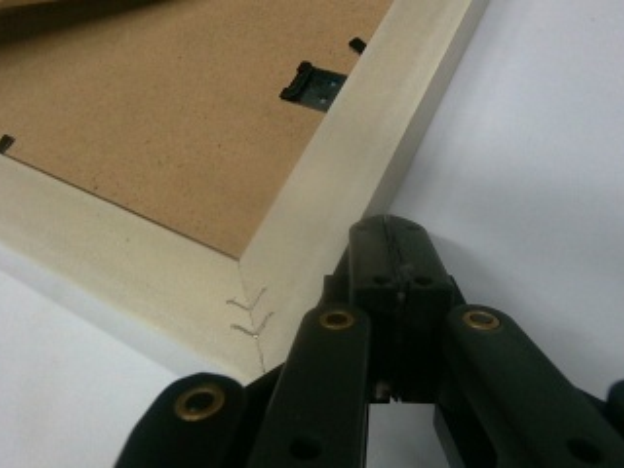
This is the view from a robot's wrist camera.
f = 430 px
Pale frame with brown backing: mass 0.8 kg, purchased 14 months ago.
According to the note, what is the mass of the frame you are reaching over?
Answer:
0.8 kg
For this image, determine the depth of the side rail near (387, 117). (Unit: centimetres)
Answer:
11.2 cm
How much distance separates the camera from the surface at (32, 285)? (Unit: centimetres)
Answer:
13.8 cm
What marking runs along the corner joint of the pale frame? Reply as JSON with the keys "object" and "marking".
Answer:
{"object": "pale frame corner", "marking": "V-shaped marks along the joint"}
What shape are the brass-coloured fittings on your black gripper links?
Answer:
They are round, like small rings.
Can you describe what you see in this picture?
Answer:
My black gripper is at the corner of a pale frame with a brown backing board, lying on a white surface.
